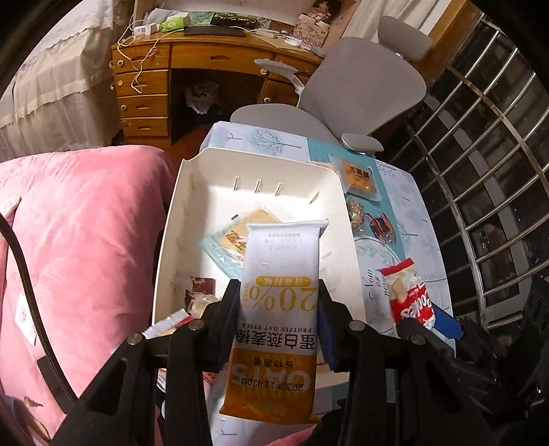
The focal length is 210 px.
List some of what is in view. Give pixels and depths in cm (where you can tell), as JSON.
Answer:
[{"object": "grey office chair", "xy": [357, 92], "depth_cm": 66.9}, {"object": "metal window grille", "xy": [480, 178]}, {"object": "wooden desk", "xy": [192, 69]}, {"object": "pink quilt", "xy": [79, 247]}]

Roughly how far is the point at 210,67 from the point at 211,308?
1.09m

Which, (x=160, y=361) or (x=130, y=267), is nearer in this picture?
(x=160, y=361)

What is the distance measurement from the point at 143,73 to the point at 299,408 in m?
1.25

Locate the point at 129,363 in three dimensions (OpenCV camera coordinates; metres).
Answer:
(-0.053, 0.048, 0.052)

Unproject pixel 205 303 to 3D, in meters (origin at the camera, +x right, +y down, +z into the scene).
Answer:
(-0.070, 0.073, 0.200)

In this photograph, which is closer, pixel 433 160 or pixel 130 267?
pixel 130 267

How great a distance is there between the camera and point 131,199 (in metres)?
0.42

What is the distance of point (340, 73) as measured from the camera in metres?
0.69

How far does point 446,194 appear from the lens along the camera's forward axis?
58.0 cm

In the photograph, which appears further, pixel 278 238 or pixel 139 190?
pixel 139 190

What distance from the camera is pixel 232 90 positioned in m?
1.25

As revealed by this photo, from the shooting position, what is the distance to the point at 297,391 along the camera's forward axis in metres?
0.08

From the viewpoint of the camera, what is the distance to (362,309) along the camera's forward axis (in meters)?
0.24

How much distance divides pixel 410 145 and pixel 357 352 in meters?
0.99

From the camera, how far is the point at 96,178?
0.40 meters

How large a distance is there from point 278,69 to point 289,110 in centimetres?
21.5

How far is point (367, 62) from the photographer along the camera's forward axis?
598mm
